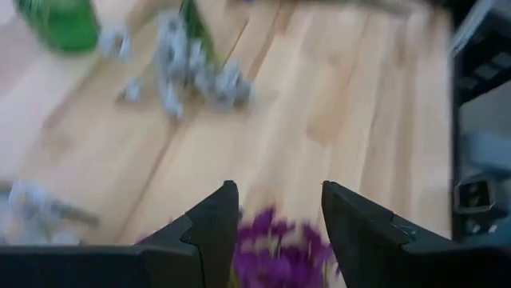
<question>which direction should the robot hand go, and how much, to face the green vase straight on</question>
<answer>left: 8.3 in, then up: 3.4 in</answer>
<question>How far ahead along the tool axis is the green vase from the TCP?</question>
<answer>7.5 in</answer>
